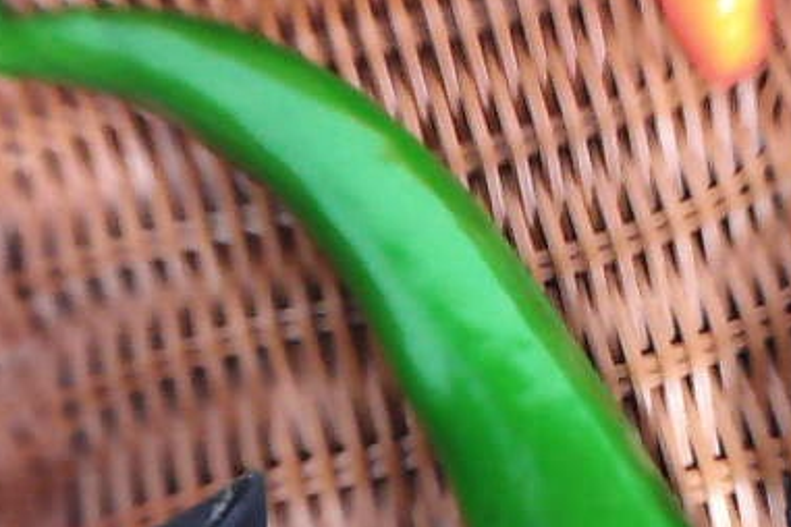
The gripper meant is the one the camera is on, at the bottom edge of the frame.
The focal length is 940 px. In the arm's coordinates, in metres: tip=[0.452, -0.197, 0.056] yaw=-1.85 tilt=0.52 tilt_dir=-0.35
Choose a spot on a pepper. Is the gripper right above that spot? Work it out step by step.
Pepper: at (453, 343)
Going straight down, the gripper lands at: (531, 503)
Error right in the picture: about -0.010 m
Error up in the picture: about 0.022 m
Picture right, in the arm's axes = (cos(yaw), sin(yaw)) = (cos(-1.85), sin(-1.85)) = (-0.276, -0.961)
Picture up, in the arm's axes = (-sin(yaw), cos(yaw)) = (0.961, -0.276)
Move = error right * picture right + error up * picture up = -0.010 * (-0.276, -0.961) + 0.022 * (0.961, -0.276) = (0.024, 0.004) m
Goal = tip + move = (0.452, -0.197) + (0.024, 0.004) = (0.476, -0.193) m
Distance to move = sqrt(0.024^2 + 0.004^2) = 0.024 m
Lined up (within 0.02 m)? 0.024 >= 0.02, so no
